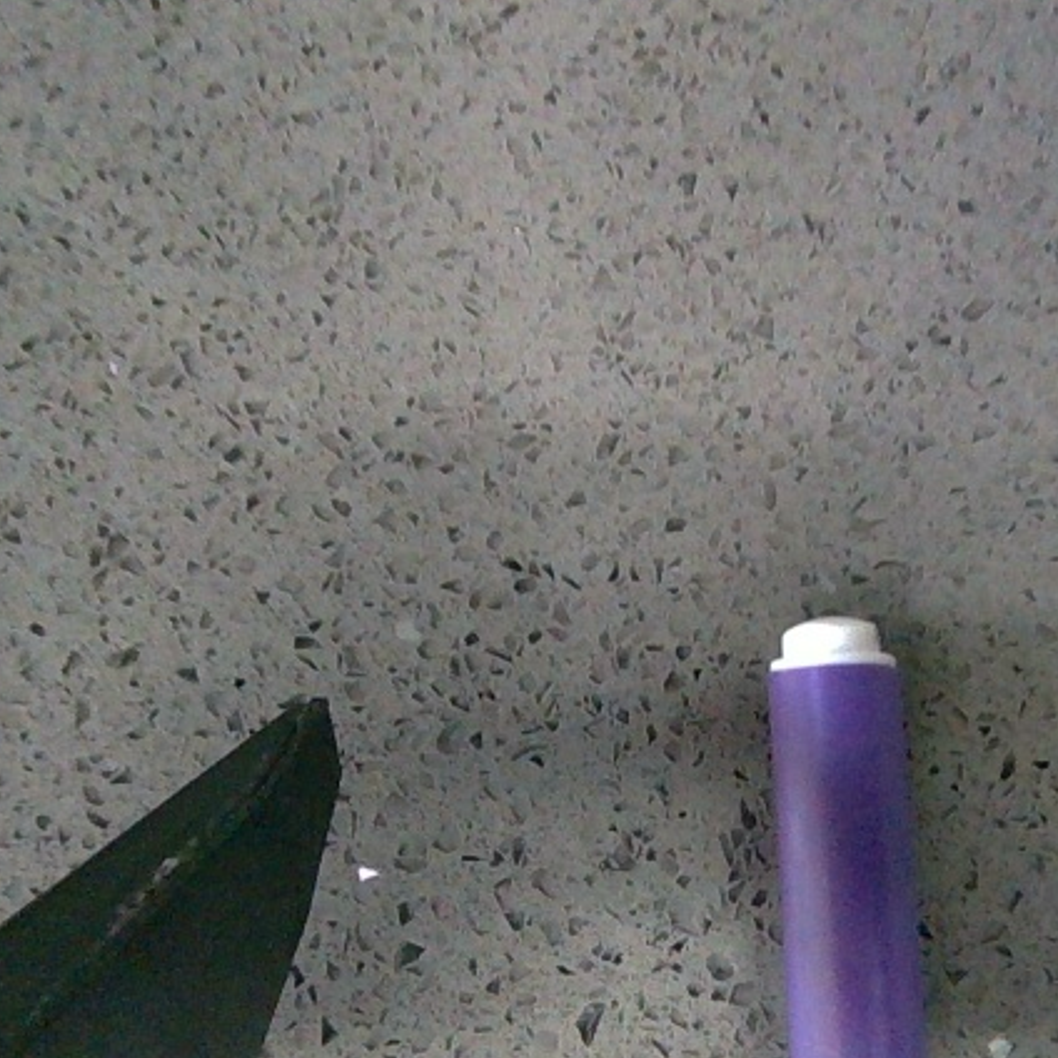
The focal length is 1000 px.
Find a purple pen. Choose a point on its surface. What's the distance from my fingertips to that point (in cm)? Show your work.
Where the fingertips would meet: at (727, 745), depth ≈ 10.2 cm
Purple pen: at (842, 777), depth ≈ 11.7 cm
Forward = object depth − fingertip depth = 11.7 − 10.2 = 1.5 cm
Right of the fingertips ≈ 1.5 cm
Down from the fingertips ≈ 0.7 cm
Straight-line distance = √(forward² + right² + down²) = √(1.5² + 1.5² + 0.7²) = 2.2 cm
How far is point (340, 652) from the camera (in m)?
0.131
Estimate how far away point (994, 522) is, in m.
0.137
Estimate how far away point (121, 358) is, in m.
0.140
